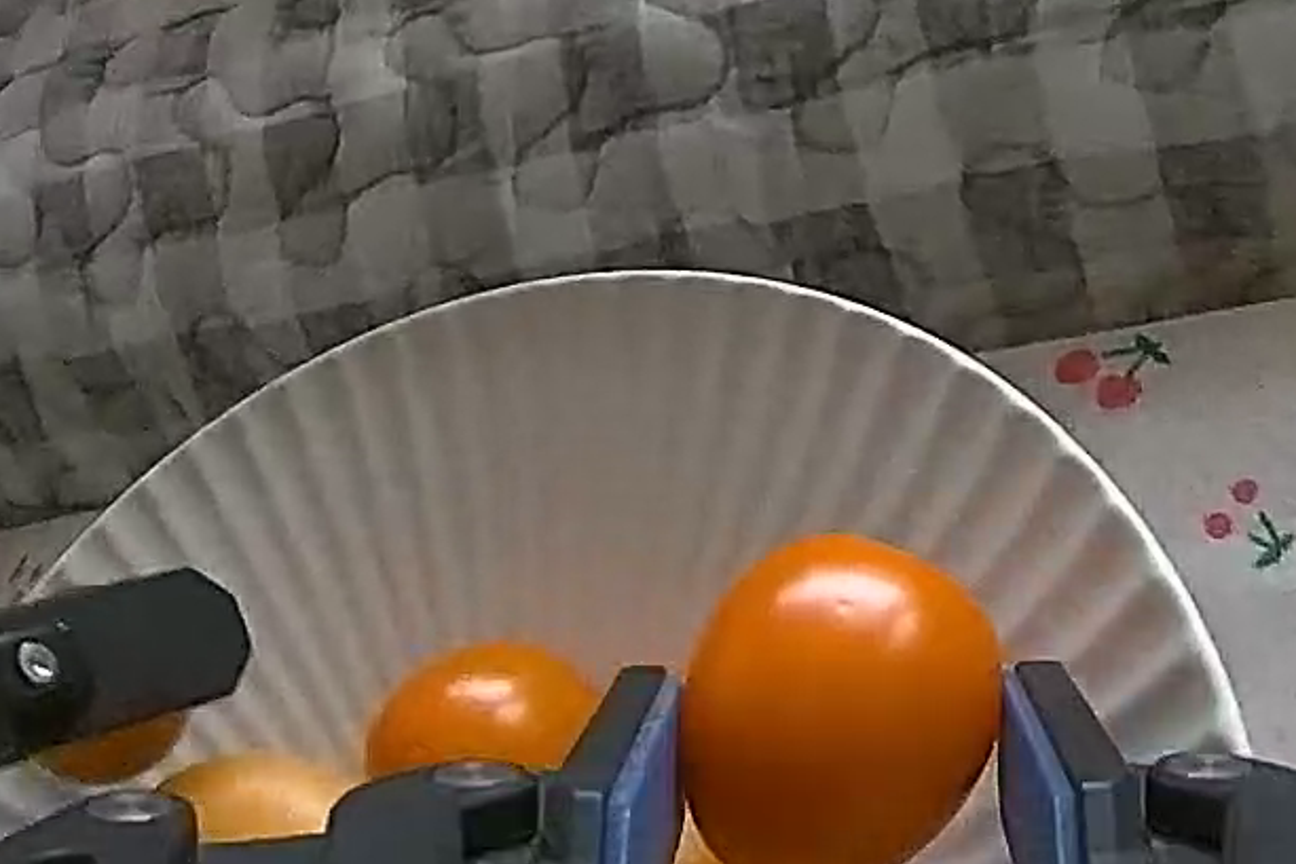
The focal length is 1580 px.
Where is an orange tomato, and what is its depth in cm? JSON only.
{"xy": [844, 681], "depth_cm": 13.5}
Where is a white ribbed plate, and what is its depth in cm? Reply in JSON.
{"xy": [561, 463], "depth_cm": 22.9}
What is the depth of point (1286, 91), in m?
0.228
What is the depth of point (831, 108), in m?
0.246
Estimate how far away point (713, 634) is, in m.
0.142
